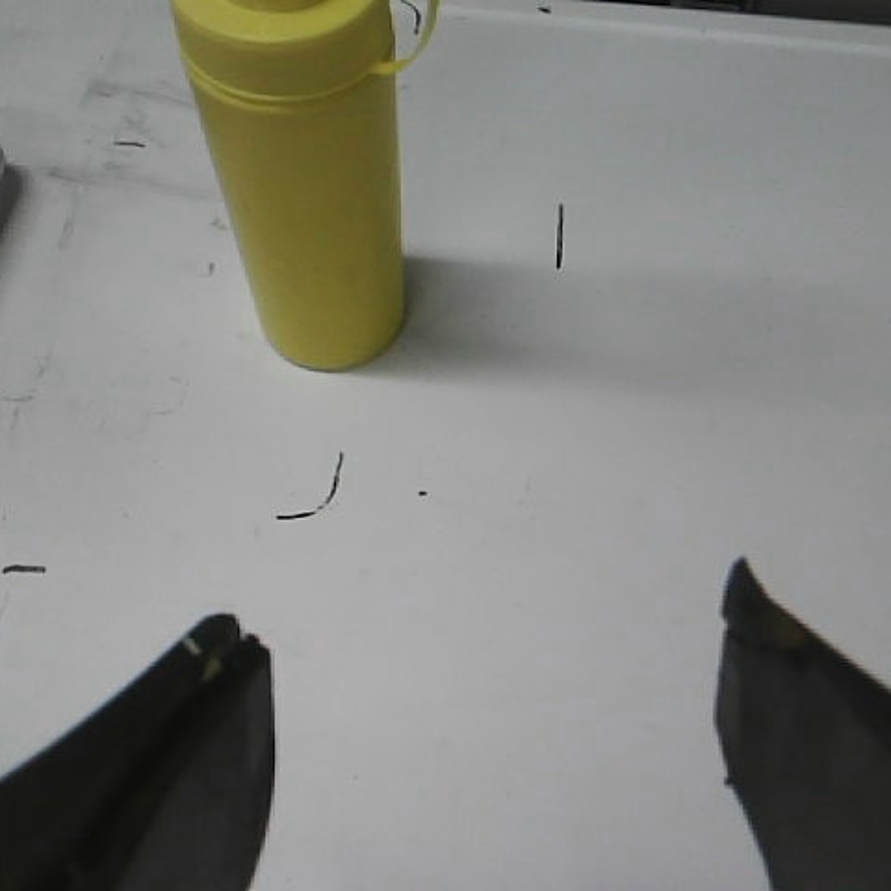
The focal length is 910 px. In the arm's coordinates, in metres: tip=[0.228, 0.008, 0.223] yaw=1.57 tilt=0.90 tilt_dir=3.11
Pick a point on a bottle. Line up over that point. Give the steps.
Bottle: at (301, 186)
Spot straight below the gripper: (470, 858)
Offset right in the image ≈ -0.052 m
Offset up in the image ≈ 0.178 m
Image right, in the arm's axes = (cos(yaw), sin(yaw)) = (cos(1.57), sin(1.57)) = (0.001, 1.000)
Image up, in the arm's axes = (-sin(yaw), cos(yaw)) = (-1.000, 0.001)
Move = offset right × image right + offset up × image up = -0.052 × (0.001, 1.000) + 0.178 × (-1.000, 0.001) = (-0.178, -0.052) m
Goal = tip + move = (0.228, 0.008) + (-0.178, -0.052) = (0.050, -0.044) m
Length of the move = √((-0.178)² + (-0.052)²) = 0.185 m
Already lined up (within 0.02 m)? 0.185 ≥ 0.02, so no
